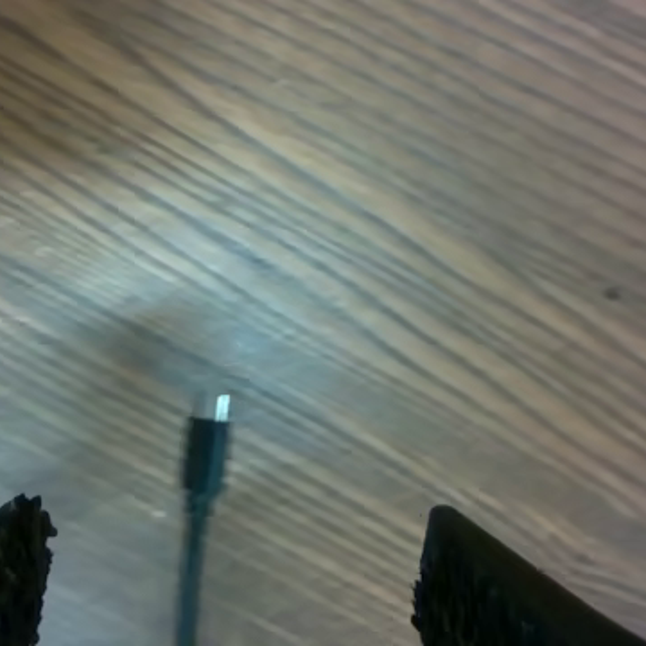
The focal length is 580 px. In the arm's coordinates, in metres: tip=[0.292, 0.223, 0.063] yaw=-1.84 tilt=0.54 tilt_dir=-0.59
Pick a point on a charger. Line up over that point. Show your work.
Charger: at (198, 476)
Where the gripper would land: (197, 463)
Gap right in the image ≈ 0.001 m
Gap up in the image ≈ -0.004 m
Image right, in the arm's axes = (cos(yaw), sin(yaw)) = (cos(-1.84), sin(-1.84)) = (-0.266, -0.964)
Image up, in the arm's axes = (-sin(yaw), cos(yaw)) = (0.964, -0.266)
Move = gap right * image right + gap up * image up = 0.001 * (-0.266, -0.964) + (-0.004) * (0.964, -0.266) = (-0.004, 0.000) m
New position = tip + move = (0.292, 0.223) + (-0.004, 0.000) = (0.288, 0.223) m
Length of the move = sqrt((-0.004)^2 + 0.000^2) = 0.004 m
Lined up before the move (within 0.02 m)? 0.004 < 0.02, so yes
